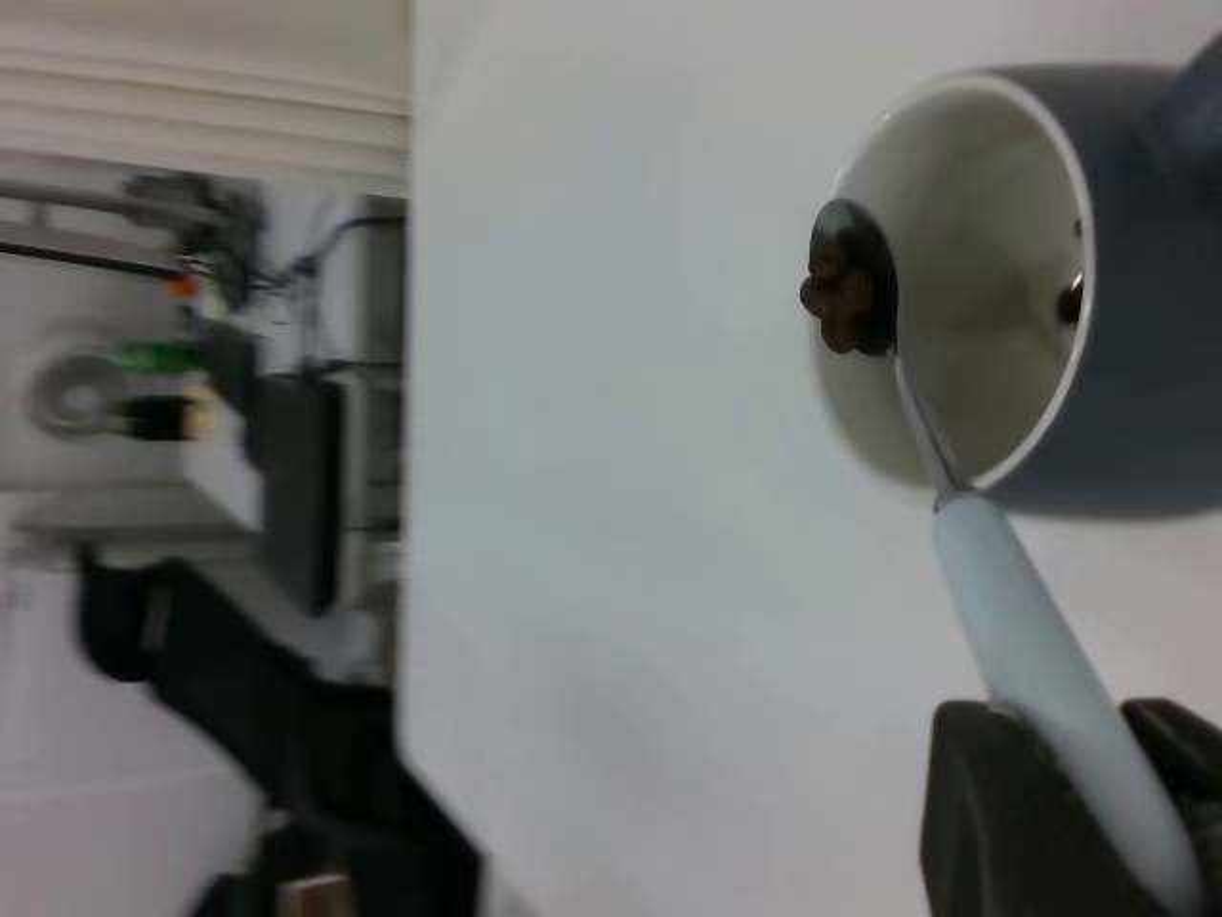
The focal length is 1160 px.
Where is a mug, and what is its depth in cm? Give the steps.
Position in the image: (1024, 190)
Opposite edges: (1028, 67), (1028, 507)
Size in the image = 507 - 67 = 440 px
True size ~ 7.6 cm
Distance = focal length * true size / size in the image = 1160 * 7.6 / 440 = 20.0 cm
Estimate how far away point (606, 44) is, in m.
0.519
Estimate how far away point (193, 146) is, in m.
0.714
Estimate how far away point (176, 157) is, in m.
0.715
